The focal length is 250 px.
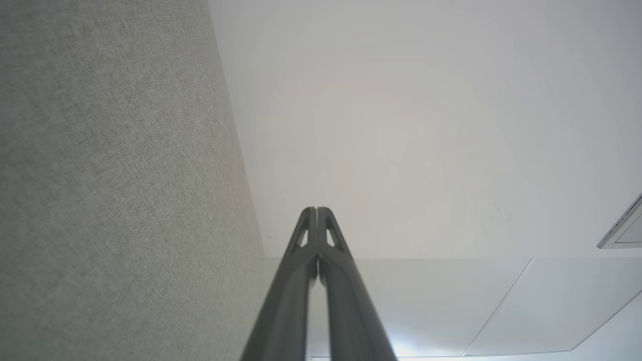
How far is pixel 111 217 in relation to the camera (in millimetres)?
146

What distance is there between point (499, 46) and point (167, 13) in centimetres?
50.8

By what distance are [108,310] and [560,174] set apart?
76.5 cm

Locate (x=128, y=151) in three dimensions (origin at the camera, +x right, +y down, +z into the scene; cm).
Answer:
(-12.9, -2.7, 16.0)

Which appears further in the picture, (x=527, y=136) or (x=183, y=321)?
(x=527, y=136)

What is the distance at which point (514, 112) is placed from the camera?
471 mm

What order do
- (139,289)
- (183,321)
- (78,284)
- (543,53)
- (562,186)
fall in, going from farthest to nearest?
(562,186)
(543,53)
(183,321)
(139,289)
(78,284)

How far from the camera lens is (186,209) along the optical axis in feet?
0.750

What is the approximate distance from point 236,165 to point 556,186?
0.680 meters

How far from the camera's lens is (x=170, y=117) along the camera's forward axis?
0.680 ft

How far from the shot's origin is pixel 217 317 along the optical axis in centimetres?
28.4

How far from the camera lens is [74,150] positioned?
124mm

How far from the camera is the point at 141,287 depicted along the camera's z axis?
169 mm

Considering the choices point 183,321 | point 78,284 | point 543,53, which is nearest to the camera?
point 78,284

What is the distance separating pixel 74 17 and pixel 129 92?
0.048 meters

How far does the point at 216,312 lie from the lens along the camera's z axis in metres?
0.282

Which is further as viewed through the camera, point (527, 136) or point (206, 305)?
point (527, 136)

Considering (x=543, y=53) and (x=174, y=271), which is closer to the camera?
(x=174, y=271)

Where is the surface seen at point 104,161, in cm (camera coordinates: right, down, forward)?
(-13.0, -1.8, 14.3)

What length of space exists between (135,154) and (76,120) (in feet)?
0.142

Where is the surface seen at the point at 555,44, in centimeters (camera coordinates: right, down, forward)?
(41.5, -26.0, 40.8)

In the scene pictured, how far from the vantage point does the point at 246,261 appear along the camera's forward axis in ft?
1.334

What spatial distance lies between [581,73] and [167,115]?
0.670 m
